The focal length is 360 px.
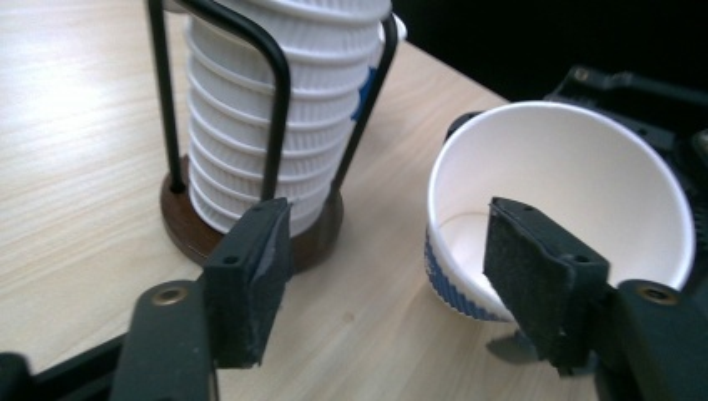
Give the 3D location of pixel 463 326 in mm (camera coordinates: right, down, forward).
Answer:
(64, 74, 211)

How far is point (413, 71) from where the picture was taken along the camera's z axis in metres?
0.452

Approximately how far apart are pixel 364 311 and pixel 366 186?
103 mm

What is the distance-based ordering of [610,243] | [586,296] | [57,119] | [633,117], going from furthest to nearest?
[57,119] > [633,117] > [610,243] > [586,296]

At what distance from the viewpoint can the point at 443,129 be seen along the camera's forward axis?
37.0 centimetres

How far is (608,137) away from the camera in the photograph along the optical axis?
0.126 metres

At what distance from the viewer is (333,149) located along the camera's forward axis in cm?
17.7

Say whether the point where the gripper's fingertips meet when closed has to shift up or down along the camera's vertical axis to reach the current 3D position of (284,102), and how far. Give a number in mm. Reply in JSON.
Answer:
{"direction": "up", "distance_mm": 41}

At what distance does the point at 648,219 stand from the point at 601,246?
0.065 ft

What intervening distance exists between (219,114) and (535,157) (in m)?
0.129

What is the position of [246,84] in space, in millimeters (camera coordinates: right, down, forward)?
(-40, -43, 133)

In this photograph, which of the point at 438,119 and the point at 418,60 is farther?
the point at 418,60

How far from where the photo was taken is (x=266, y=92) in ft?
0.439

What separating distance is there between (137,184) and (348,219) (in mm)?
130

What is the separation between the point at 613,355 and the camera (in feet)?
0.203

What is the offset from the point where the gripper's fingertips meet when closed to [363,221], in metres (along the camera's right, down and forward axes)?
(-0.004, 0.006, 0.133)

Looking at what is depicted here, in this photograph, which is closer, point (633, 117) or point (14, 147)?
point (633, 117)

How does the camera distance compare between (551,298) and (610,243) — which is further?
(610,243)

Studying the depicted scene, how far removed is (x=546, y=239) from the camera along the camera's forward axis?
75 mm

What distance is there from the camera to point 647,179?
12.3cm

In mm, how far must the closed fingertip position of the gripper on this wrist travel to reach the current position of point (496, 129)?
58

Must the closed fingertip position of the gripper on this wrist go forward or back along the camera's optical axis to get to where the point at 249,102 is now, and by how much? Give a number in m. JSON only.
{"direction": "forward", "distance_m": 0.025}

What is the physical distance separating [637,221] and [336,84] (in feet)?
0.396

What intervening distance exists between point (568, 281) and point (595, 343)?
0.043 ft

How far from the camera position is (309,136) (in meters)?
0.156

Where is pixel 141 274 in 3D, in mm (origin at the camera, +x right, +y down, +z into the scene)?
(-106, 37, 178)

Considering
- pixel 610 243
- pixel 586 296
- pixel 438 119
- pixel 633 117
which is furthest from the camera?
pixel 438 119
